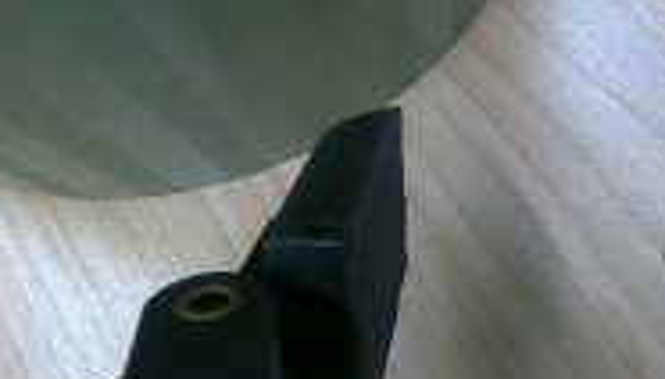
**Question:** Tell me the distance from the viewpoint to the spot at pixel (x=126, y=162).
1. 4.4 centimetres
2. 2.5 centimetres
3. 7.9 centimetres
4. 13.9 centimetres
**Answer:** 4

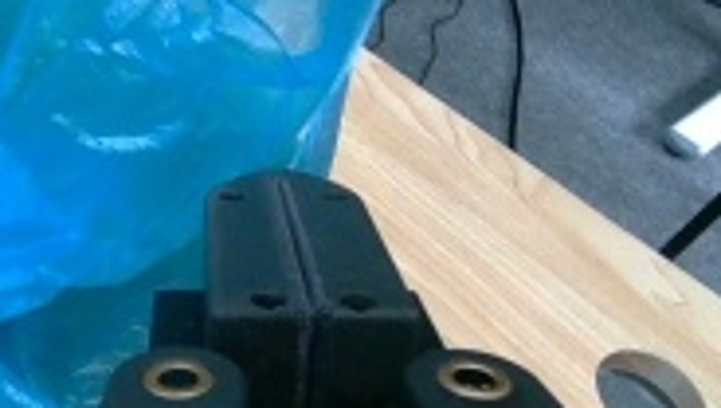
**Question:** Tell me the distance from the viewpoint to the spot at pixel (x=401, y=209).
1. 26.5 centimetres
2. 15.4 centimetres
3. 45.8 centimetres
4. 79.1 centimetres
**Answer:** 3

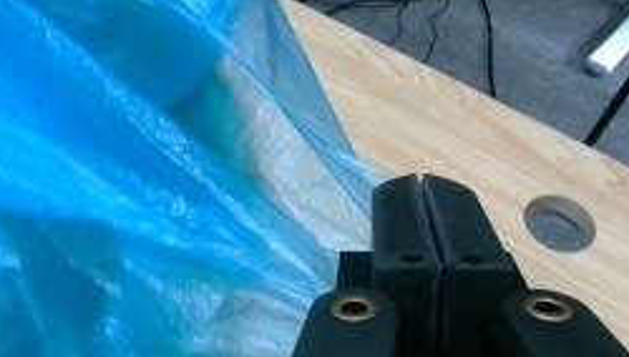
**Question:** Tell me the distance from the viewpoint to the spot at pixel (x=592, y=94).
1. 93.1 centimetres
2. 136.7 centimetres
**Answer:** 2

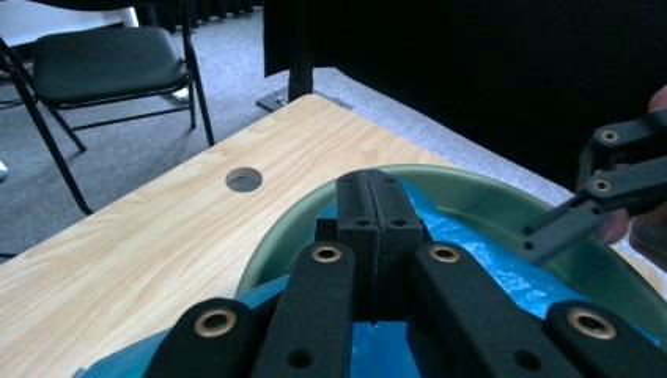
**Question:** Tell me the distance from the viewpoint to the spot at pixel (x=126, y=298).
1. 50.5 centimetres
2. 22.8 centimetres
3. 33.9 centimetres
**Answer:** 3

